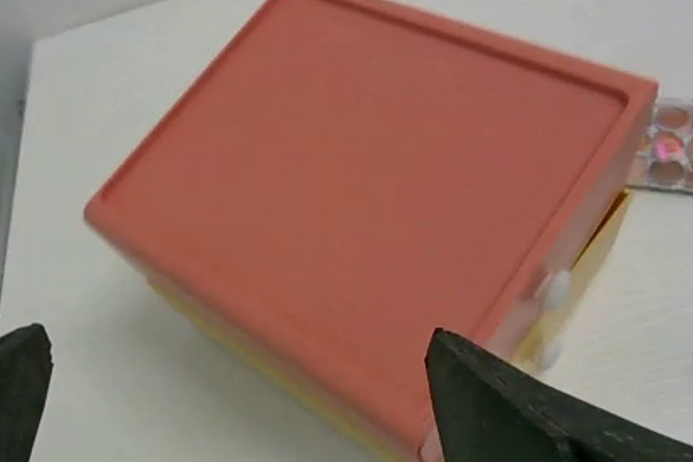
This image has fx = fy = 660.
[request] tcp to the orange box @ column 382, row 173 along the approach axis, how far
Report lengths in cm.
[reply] The orange box @ column 382, row 173 is 13.5 cm ahead.
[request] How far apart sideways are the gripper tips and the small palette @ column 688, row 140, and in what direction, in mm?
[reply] I'd say 270 mm to the right.
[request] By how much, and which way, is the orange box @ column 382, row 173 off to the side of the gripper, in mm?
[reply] 59 mm to the right or so.
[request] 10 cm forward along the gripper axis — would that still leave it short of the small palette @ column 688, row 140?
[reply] yes
